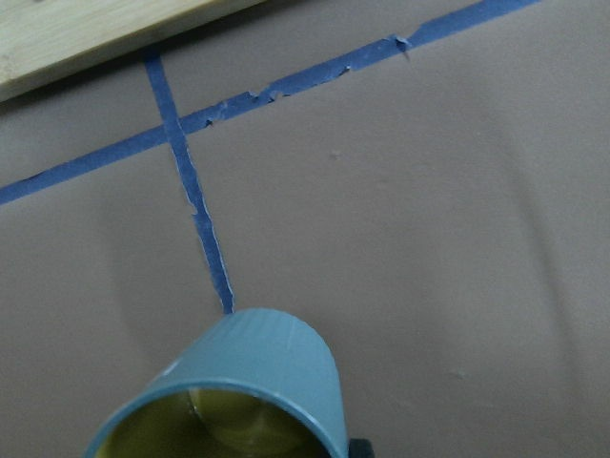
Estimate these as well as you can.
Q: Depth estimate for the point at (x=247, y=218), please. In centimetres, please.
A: About 23.7 centimetres.
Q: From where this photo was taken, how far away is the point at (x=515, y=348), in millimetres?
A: About 216 millimetres.
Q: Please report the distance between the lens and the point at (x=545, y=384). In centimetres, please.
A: About 21.4 centimetres.
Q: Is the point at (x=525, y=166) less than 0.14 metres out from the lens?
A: No.
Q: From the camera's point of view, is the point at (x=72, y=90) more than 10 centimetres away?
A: Yes.
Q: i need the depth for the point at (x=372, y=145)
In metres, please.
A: About 0.222 metres.
